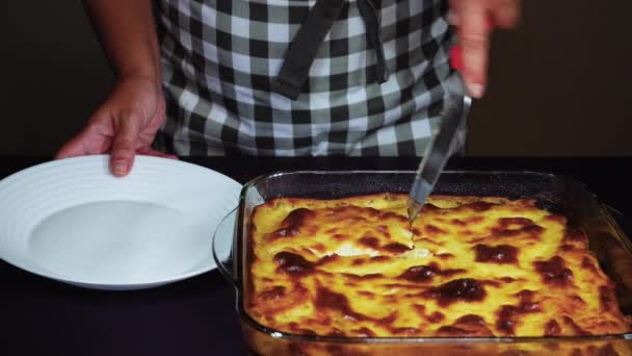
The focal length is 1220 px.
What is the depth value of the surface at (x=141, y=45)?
approximately 1.64 m
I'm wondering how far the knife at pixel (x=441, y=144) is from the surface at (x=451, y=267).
approximately 0.13 m
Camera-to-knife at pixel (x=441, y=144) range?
approximately 1.16 m
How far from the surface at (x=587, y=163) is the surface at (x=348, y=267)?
approximately 0.51 m
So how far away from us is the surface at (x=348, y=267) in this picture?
approximately 1.21 m
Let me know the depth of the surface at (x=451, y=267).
approximately 1.21 m
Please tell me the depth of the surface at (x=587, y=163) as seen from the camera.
approximately 1.59 m
